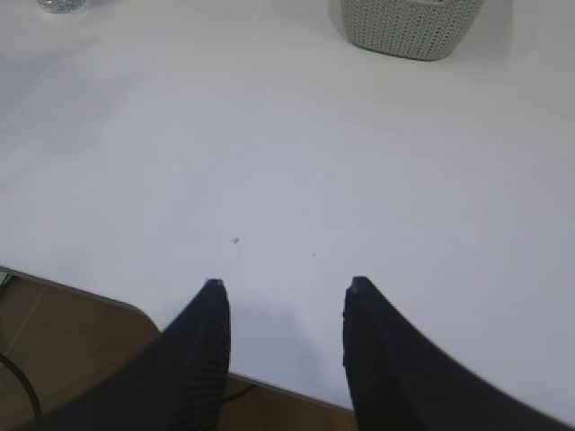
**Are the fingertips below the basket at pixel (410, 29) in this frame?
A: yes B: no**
A

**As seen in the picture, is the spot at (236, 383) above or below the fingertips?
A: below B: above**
A

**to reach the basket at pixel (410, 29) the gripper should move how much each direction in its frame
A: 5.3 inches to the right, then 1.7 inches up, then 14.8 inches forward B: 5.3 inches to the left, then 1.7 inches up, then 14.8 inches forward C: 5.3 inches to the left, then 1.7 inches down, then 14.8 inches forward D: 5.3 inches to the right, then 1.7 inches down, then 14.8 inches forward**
A

